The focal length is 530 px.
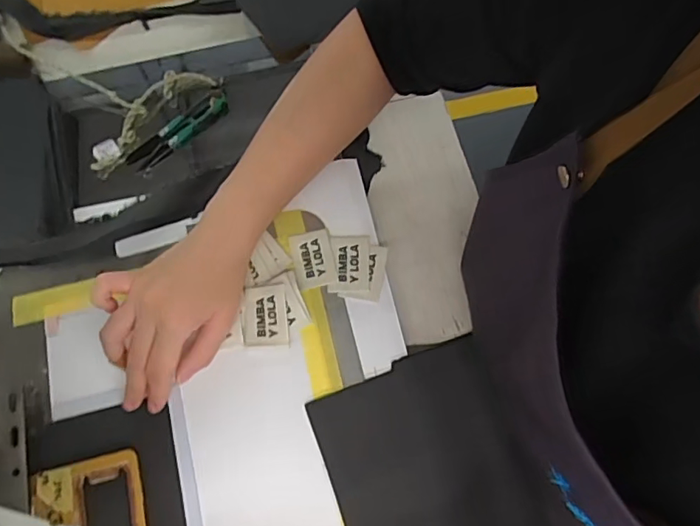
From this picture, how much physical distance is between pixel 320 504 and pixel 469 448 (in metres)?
0.119

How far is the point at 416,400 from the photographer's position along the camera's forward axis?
16.11 inches

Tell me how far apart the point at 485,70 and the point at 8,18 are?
1.581ft

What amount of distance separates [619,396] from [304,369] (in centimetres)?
22.4

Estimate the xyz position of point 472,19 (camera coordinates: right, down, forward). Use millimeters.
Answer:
(76, -151, 327)

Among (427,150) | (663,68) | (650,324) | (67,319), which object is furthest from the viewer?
(427,150)

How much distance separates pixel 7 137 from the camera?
0.448 m

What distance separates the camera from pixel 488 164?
513 mm

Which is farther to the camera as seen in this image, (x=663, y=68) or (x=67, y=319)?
(x=67, y=319)

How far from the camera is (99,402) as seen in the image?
15.98 inches

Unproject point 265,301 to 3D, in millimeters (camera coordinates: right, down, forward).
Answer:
(-68, 31, 423)

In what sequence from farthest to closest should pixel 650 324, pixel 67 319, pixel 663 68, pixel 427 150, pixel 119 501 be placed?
pixel 427 150
pixel 67 319
pixel 119 501
pixel 650 324
pixel 663 68

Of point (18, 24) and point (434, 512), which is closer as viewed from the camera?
point (434, 512)

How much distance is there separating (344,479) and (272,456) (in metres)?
0.056

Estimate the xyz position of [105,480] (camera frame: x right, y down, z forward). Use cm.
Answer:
(-17.9, 15.9, 38.7)

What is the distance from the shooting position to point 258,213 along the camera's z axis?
1.356ft

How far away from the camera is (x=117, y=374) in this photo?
0.410 metres

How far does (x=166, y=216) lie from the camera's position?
44.8cm

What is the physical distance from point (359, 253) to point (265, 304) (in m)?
0.089

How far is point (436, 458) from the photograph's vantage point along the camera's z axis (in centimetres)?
40.0

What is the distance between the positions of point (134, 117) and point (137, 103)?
13mm

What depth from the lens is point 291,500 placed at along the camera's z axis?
391 mm

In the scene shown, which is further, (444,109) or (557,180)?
(444,109)
